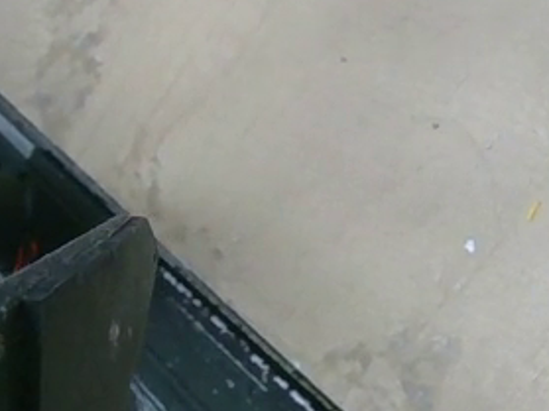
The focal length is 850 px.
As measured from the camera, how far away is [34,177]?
617mm

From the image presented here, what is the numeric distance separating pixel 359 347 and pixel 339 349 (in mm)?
12

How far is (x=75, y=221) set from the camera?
22.49 inches

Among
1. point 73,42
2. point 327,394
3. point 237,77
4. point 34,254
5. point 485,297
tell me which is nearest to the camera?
point 485,297

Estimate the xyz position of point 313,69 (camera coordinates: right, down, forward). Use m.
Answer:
(0.022, -0.072, 0.448)

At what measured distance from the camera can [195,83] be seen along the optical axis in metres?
0.520

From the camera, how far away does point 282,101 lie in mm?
461

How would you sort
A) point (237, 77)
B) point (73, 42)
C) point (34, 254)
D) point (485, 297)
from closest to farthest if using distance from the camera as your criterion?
point (485, 297)
point (237, 77)
point (34, 254)
point (73, 42)

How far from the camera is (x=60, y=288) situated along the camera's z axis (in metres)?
0.115

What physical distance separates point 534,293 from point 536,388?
0.037 m

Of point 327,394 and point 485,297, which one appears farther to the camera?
point 327,394

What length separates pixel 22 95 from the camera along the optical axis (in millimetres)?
669

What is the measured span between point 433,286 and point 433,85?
0.093 metres

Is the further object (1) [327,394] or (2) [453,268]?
(1) [327,394]

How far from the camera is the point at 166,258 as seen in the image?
51.2cm

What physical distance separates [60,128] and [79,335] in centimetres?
52.2

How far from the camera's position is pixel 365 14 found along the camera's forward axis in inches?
16.89

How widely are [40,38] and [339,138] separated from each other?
0.331 m

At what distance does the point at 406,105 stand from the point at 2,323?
0.317 m

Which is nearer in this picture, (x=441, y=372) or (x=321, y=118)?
(x=441, y=372)

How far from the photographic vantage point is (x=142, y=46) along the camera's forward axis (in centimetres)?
56.7

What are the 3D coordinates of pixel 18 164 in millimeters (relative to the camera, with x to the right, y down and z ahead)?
(-178, -31, 636)

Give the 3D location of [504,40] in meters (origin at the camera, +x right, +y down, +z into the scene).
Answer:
(0.102, -0.073, 0.364)
